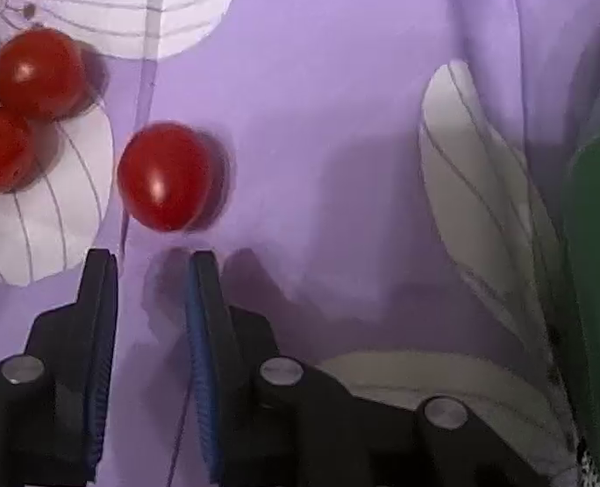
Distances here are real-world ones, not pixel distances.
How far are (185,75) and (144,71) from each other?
0.051 feet

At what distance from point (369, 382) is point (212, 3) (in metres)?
0.126

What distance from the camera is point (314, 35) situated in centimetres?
15.3

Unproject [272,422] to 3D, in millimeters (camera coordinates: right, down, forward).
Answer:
(-3, 28, 80)

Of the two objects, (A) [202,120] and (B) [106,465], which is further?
(A) [202,120]

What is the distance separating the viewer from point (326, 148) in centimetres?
14.1

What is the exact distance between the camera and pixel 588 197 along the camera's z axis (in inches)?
3.36

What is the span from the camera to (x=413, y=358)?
0.371 ft

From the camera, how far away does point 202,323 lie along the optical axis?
10.0 cm

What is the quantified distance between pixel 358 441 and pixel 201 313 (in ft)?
0.141

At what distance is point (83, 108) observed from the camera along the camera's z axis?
16.3 centimetres

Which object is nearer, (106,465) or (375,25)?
(106,465)

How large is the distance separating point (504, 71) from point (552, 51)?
0.092 ft

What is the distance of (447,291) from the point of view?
0.117 m

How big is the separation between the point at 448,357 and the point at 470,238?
0.089ft

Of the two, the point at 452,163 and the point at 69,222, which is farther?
the point at 69,222

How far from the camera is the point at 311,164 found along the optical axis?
0.141m

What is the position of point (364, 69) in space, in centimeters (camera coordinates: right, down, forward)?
(1.9, -4.7, 14.5)

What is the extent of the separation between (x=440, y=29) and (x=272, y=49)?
52 millimetres

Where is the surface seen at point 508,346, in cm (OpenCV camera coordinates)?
(4.6, 2.4, 11.2)

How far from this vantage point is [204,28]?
0.161 metres
